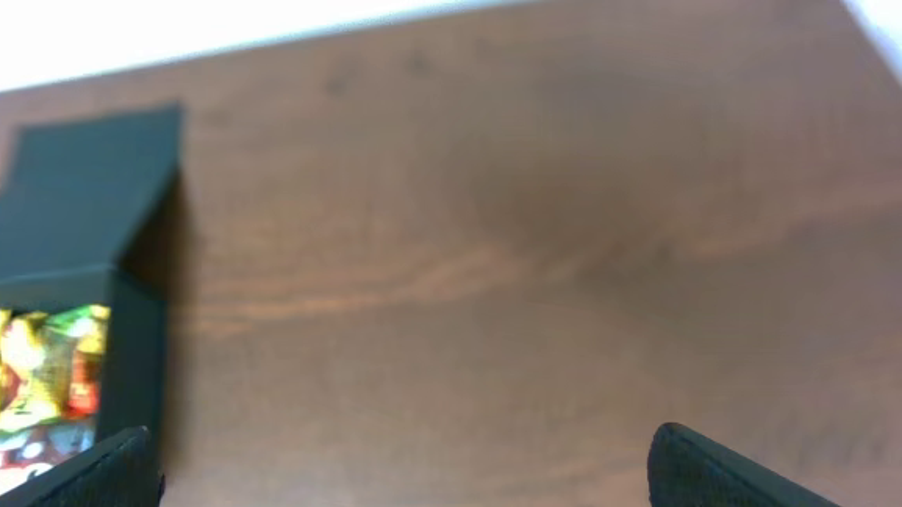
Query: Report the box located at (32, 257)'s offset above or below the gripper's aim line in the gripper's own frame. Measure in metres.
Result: It's 0.087 m down in the gripper's frame.
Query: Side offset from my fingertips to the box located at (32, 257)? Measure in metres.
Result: Roughly 0.307 m to the left.
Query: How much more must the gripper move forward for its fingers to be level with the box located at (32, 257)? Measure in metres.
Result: Approx. 0.315 m.
